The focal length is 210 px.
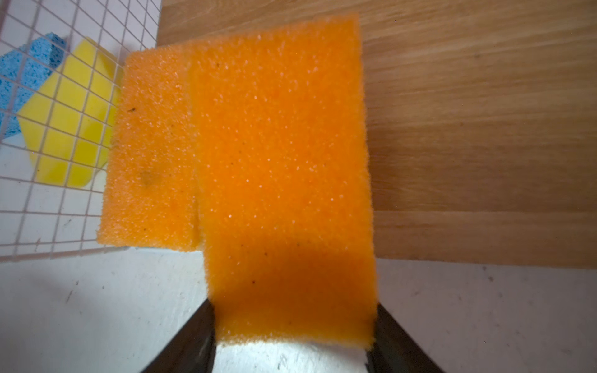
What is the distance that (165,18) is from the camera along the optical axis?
0.542 ft

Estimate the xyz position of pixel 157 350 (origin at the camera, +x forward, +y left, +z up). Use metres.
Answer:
(0.137, 0.084, -0.101)

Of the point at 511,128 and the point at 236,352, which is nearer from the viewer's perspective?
the point at 511,128

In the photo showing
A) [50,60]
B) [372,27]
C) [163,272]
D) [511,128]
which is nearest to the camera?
[511,128]

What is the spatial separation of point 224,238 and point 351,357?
93 mm

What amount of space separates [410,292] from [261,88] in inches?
4.67

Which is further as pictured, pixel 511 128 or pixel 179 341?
pixel 511 128

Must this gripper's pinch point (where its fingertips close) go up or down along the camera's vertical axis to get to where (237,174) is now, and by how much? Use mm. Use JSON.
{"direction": "up", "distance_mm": 55}

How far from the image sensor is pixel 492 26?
10.9cm

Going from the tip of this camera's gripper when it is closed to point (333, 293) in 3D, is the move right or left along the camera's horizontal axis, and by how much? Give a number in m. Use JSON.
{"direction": "right", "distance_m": 0.018}

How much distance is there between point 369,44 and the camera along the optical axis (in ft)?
0.402

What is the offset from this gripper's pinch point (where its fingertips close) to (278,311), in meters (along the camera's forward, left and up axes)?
(-0.014, 0.002, 0.006)

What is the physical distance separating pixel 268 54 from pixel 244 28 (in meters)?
0.093

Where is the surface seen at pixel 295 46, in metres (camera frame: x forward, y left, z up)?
(0.075, -0.003, 0.047)

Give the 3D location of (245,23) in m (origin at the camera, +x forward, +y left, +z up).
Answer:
(0.146, 0.029, 0.106)

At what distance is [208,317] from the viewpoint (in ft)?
0.263

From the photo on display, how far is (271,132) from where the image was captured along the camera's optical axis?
7.8cm

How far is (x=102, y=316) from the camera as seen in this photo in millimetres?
150

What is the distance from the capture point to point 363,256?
7.5cm

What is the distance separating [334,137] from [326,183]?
0.61 inches

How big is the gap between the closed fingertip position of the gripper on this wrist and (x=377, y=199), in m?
0.066

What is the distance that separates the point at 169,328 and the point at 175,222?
7.6cm

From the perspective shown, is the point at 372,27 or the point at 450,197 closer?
the point at 450,197

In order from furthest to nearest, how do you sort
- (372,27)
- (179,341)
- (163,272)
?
1. (163,272)
2. (372,27)
3. (179,341)

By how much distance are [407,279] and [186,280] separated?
0.443 ft

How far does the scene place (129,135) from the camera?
0.126m

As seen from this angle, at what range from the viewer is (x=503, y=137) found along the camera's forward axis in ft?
0.327
